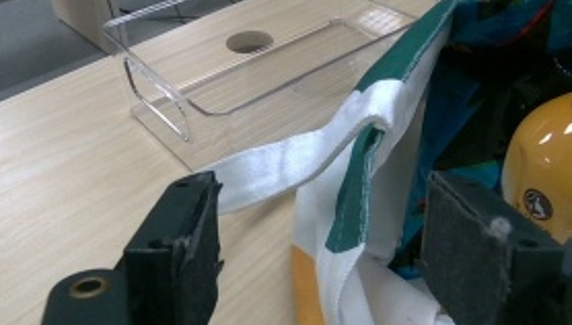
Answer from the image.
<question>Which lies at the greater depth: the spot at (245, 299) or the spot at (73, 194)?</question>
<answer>The spot at (73, 194).</answer>
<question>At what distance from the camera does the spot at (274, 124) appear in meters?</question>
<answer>0.287 metres.</answer>
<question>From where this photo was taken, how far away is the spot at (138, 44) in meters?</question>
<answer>0.363 metres.</answer>
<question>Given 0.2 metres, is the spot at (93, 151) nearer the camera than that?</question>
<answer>Nope.</answer>
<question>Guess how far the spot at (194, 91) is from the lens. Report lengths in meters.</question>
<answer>0.403 metres.</answer>
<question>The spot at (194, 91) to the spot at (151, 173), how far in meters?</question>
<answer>0.107 metres.</answer>
